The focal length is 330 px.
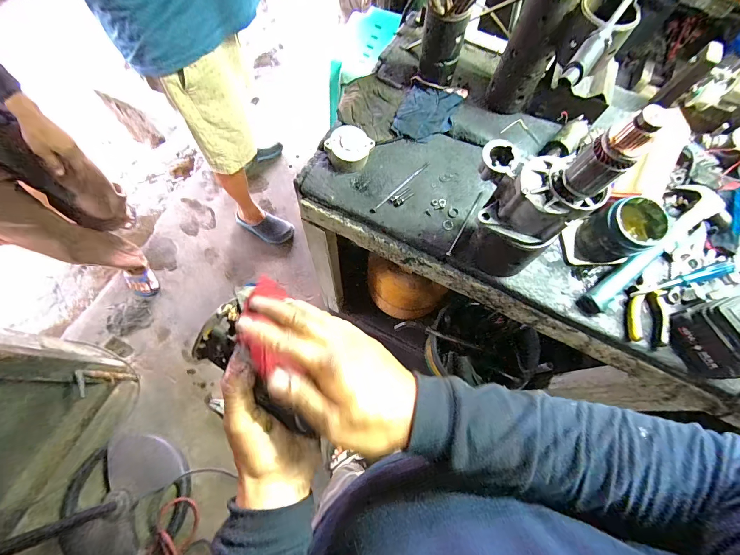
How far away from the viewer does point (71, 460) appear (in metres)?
1.211

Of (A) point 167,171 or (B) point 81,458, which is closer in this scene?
(B) point 81,458

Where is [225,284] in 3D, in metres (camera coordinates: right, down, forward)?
(-0.636, 0.031, 1.458)

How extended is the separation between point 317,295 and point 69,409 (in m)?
0.938

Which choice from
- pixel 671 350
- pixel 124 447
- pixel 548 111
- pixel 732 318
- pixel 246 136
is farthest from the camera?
pixel 124 447

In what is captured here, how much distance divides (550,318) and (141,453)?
55.58 inches

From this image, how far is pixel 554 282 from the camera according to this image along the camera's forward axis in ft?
2.003

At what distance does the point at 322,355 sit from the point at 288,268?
49.75 inches

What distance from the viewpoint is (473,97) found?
0.734 m

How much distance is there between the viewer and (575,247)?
0.628m

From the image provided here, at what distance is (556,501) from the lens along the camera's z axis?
24.7 cm

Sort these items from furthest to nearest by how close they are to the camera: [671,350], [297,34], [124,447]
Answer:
[297,34], [124,447], [671,350]

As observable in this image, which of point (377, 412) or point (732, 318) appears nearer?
point (377, 412)

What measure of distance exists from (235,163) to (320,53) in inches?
58.95

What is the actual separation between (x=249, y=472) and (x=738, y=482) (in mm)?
339

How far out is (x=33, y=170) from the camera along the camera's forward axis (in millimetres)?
865

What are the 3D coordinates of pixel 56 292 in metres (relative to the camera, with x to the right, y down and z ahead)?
(-1.574, 0.073, 1.662)

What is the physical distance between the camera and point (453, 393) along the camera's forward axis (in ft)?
0.893

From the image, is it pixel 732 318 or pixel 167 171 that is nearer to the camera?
pixel 732 318

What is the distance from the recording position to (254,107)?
1990 mm

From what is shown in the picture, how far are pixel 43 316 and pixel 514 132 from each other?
2.190m

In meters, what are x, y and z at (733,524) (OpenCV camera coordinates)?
(0.223, 0.151, 0.203)

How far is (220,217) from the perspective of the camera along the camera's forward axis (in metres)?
1.541
